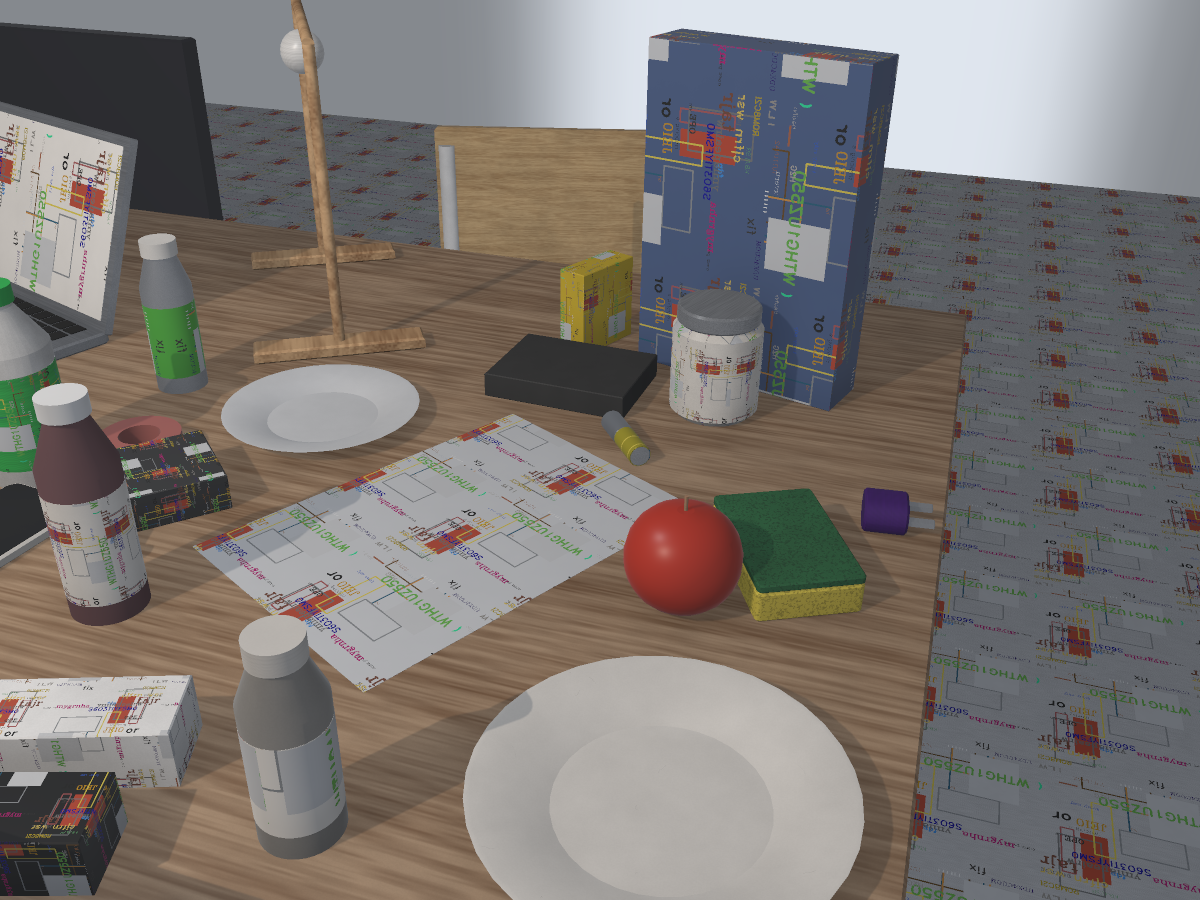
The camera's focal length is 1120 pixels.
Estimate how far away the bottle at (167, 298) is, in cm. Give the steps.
Physical size ~ 14.0 cm
Endpoints: (155, 234), (185, 392)
Apparent size = sqrt((185 - 155)**2 + (392 - 234)**2) = 161 px
Distance from the camera = focal length * physical size / apparent size = 1120 * 14.0 / 161 = 97.4 cm
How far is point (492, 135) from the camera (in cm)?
195.8
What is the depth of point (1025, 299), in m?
3.606
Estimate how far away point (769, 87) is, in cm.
89.6
